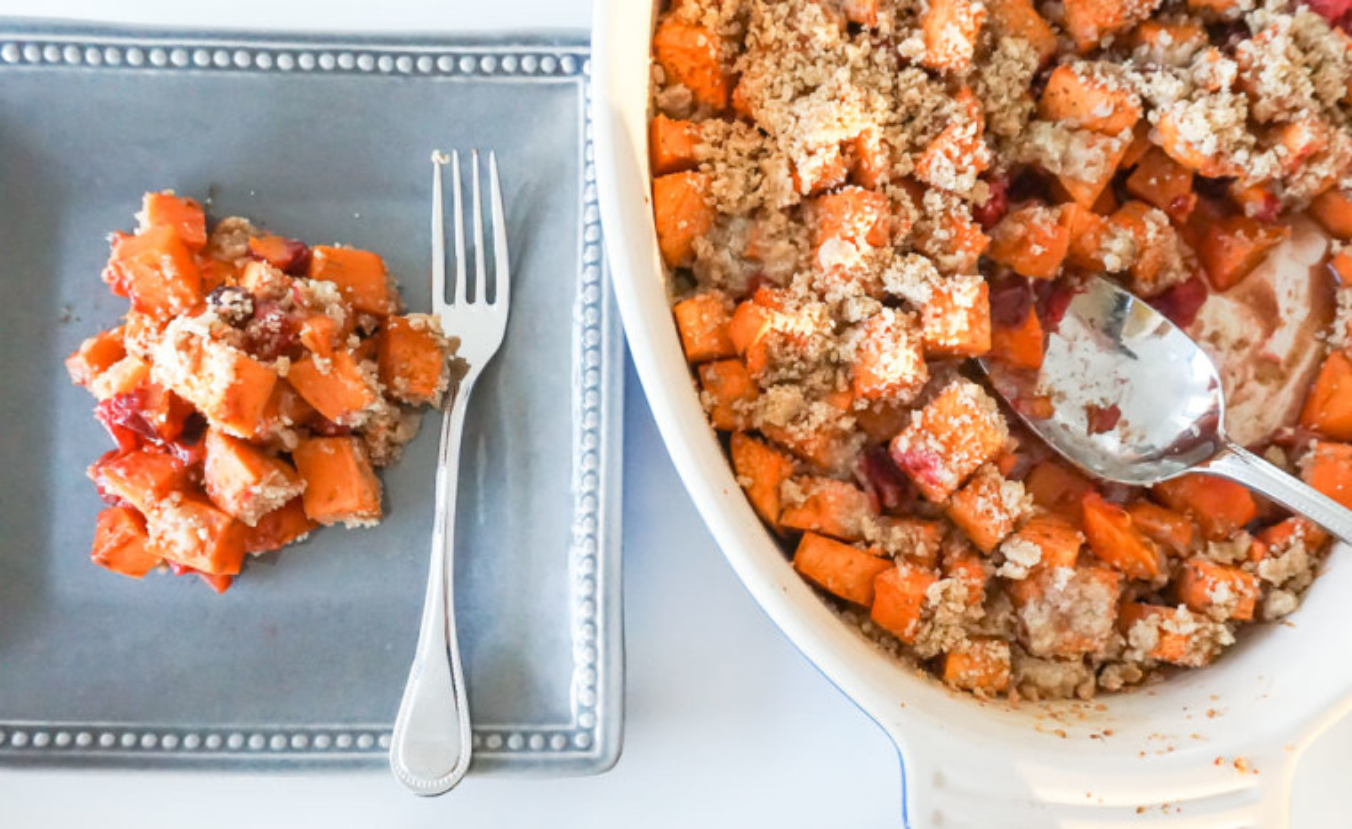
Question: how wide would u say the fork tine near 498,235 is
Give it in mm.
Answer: 4 millimetres.

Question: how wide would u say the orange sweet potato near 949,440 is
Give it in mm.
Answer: 23 millimetres.

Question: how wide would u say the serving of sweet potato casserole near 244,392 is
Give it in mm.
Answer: 116 millimetres.

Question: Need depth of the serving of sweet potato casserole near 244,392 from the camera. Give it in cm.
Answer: 41.7 centimetres.

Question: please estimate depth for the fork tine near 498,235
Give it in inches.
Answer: 18.0 inches.

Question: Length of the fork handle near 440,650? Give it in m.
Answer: 0.125 metres.

